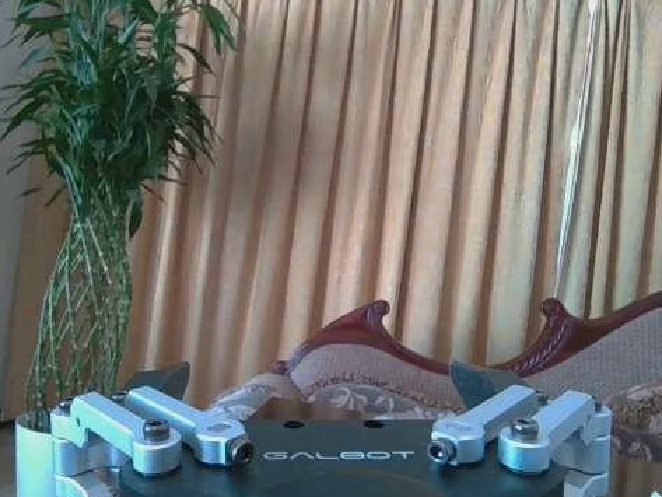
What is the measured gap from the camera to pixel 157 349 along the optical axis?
2467mm

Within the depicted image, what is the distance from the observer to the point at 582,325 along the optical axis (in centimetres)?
183.1

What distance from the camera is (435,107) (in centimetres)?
242.9

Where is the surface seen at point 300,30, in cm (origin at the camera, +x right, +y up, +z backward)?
(-14.4, 100.1, -250.2)

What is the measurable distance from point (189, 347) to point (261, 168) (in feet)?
2.89

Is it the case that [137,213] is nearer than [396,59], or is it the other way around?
[137,213]

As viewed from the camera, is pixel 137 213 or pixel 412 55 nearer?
pixel 137 213

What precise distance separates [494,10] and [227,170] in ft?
4.49

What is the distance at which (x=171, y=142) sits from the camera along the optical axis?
2.13 m

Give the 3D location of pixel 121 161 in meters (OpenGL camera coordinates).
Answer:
(-0.716, 0.296, -1.822)

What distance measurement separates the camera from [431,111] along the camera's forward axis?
2.44m

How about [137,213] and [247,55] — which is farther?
[247,55]

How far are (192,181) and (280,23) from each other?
837 millimetres

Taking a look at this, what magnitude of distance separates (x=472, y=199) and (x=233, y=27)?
1.34m

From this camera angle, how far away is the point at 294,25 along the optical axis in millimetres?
2506

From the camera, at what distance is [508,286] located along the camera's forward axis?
2.34 meters

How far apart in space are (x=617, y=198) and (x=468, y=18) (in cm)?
99.0

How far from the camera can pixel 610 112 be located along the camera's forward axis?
7.716 feet

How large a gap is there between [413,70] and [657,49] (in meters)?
0.99

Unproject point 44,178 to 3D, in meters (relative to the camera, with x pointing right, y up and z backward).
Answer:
(-1.393, 0.340, -2.565)

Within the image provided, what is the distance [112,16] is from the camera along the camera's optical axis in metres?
1.99
